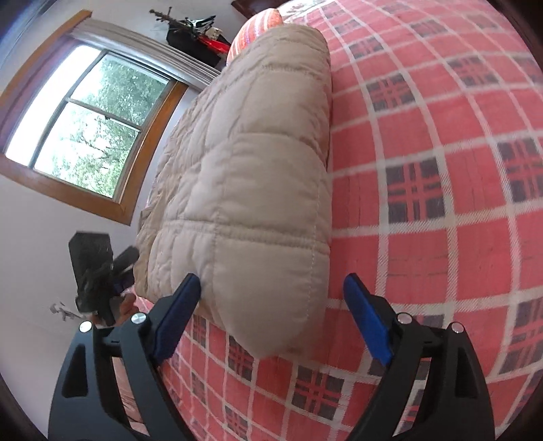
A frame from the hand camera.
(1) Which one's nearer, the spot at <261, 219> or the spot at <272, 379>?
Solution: Between the spot at <261, 219> and the spot at <272, 379>, the one more in the foreground is the spot at <261, 219>.
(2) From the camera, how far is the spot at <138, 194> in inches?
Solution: The distance between the lens and the spot at <138, 194> is 53.5 in.
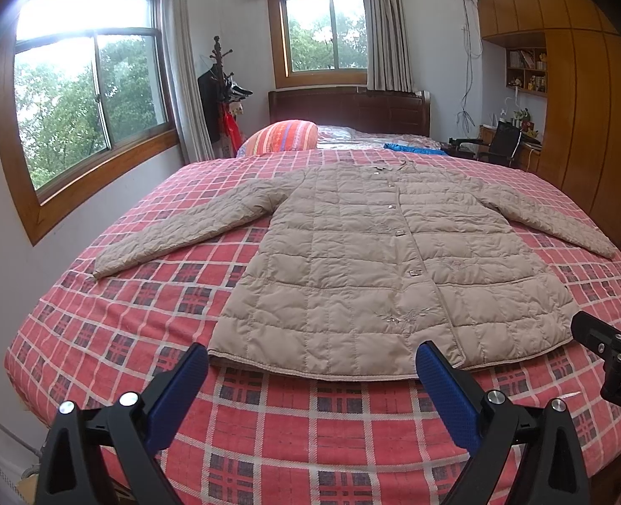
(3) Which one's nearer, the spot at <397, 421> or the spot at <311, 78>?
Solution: Between the spot at <397, 421> and the spot at <311, 78>, the one more in the foreground is the spot at <397, 421>.
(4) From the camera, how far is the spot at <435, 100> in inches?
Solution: The distance between the lens and the spot at <435, 100> is 93.3 in.
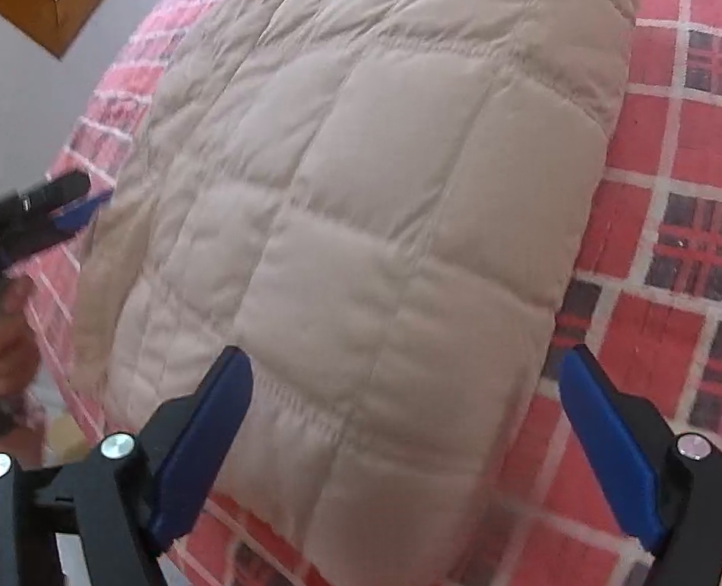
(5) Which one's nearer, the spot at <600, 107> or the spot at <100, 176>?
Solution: Between the spot at <600, 107> and the spot at <100, 176>, the one more in the foreground is the spot at <600, 107>.
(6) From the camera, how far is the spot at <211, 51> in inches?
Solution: The distance between the lens and the spot at <211, 51> is 8.9 in.
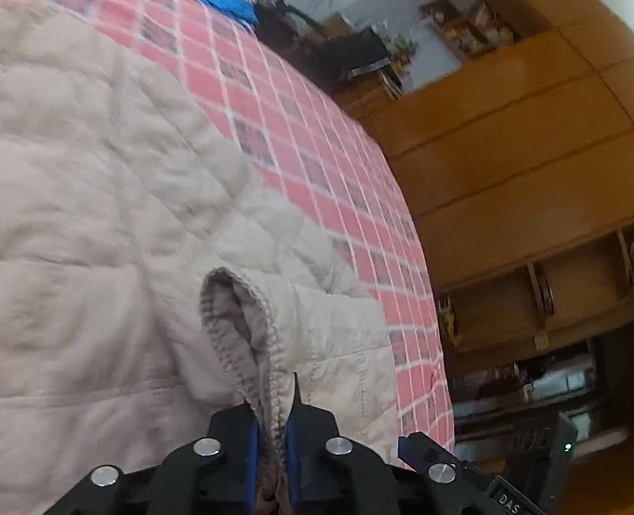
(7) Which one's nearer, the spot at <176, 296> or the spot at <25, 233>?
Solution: Between the spot at <176, 296> and the spot at <25, 233>, the one more in the foreground is the spot at <25, 233>.
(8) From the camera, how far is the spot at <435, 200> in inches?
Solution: The distance between the lens and the spot at <435, 200> is 62.3 in.
